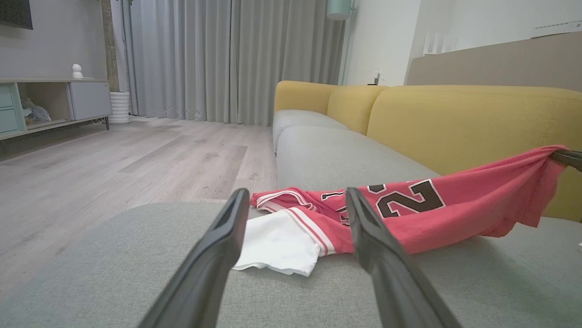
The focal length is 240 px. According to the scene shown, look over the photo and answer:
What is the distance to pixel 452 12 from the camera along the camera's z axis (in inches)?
64.52

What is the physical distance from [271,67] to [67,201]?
114.82 inches

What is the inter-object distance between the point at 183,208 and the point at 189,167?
1347 millimetres

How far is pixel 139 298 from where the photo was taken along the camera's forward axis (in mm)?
234

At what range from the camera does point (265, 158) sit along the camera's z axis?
6.698 feet

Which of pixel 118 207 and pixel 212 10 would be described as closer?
pixel 118 207

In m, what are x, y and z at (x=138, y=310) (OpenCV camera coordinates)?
(-0.146, 0.139, 0.220)

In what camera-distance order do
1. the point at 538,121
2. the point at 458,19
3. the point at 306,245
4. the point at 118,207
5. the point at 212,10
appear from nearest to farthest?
the point at 306,245 < the point at 538,121 < the point at 118,207 < the point at 458,19 < the point at 212,10

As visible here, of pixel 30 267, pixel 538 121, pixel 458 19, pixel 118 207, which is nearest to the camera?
pixel 538 121

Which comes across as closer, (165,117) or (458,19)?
(458,19)

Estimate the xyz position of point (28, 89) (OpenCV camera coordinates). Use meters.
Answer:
(-2.104, -0.598, 1.899)

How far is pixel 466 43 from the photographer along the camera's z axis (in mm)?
1504

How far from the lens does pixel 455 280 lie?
0.276 metres

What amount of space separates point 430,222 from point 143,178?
154.9 cm

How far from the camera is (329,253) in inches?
11.54

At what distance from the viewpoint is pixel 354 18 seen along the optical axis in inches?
119.21

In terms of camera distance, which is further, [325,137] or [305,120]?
[305,120]

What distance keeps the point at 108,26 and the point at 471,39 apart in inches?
129.55

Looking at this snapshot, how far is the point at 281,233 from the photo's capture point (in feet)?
1.010

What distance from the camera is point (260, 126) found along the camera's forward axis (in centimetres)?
356.1

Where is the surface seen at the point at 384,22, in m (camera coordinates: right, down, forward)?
(0.846, -1.282, 2.203)

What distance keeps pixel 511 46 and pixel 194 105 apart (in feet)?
11.198

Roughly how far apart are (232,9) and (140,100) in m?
1.748
